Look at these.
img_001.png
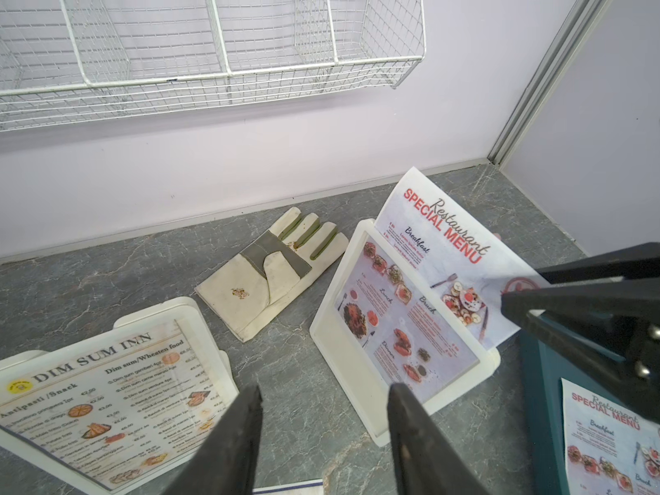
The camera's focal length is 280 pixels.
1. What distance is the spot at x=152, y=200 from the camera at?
approx. 51 cm
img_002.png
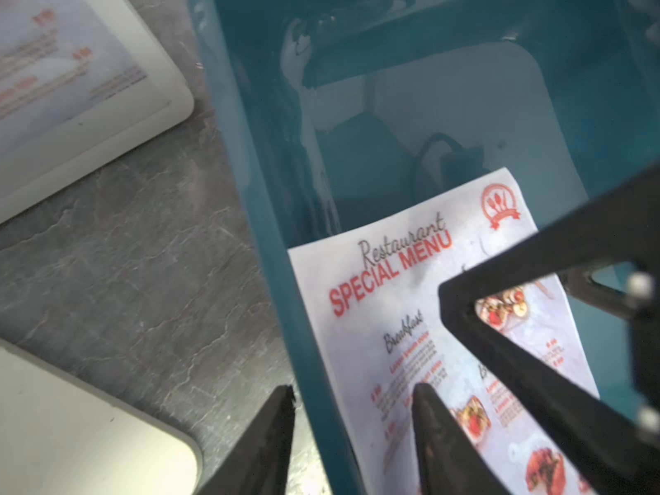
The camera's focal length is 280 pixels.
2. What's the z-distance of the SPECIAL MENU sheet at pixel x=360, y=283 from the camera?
approx. 10 cm
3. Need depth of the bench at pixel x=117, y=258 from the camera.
approx. 15 cm
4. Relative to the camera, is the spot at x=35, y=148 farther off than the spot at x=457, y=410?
yes
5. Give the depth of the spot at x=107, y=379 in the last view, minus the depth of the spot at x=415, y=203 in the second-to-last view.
-8 cm
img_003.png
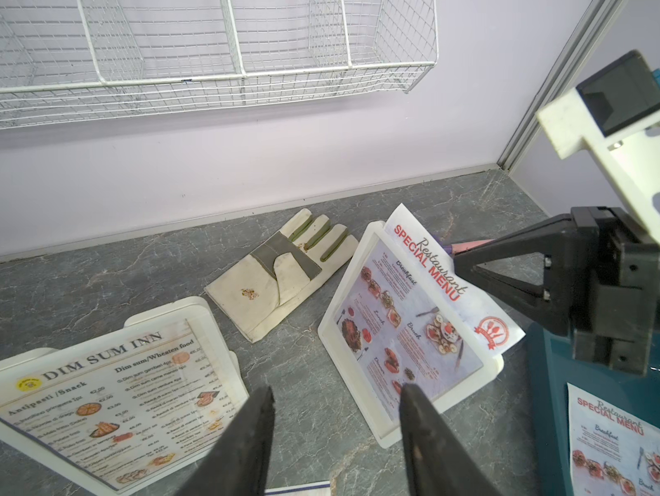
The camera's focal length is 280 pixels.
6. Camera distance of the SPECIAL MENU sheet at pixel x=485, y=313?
approx. 21 cm
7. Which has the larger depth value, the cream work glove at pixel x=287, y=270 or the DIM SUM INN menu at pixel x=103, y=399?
the cream work glove
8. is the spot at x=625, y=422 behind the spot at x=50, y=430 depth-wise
yes
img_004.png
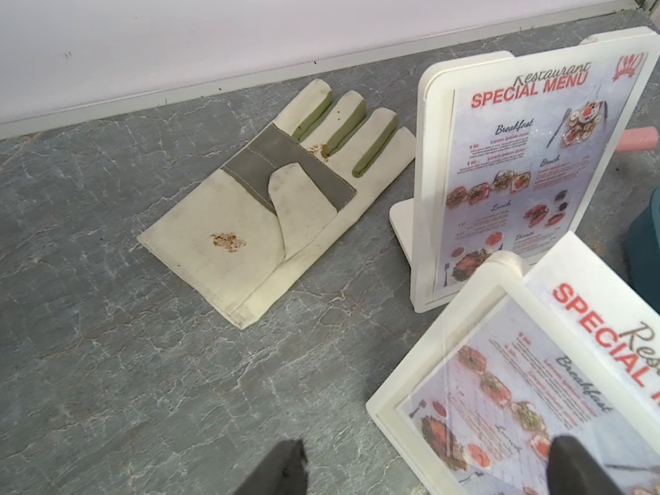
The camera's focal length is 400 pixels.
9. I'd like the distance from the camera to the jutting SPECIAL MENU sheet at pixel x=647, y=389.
approx. 12 cm
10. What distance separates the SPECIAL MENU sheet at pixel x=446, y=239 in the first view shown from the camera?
approx. 21 cm
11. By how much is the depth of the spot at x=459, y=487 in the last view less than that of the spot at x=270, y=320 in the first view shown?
17 cm
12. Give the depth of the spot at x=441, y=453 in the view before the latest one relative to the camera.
approx. 7 cm
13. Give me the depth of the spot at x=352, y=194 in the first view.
approx. 63 cm
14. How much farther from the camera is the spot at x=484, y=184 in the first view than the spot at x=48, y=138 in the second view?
55 cm
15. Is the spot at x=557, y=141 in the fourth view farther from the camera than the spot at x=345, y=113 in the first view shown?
no
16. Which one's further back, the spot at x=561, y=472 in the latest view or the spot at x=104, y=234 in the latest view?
the spot at x=104, y=234 in the latest view
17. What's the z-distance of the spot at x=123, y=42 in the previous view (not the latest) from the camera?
approx. 35 cm
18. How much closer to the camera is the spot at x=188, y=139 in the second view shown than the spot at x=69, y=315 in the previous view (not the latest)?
28 cm
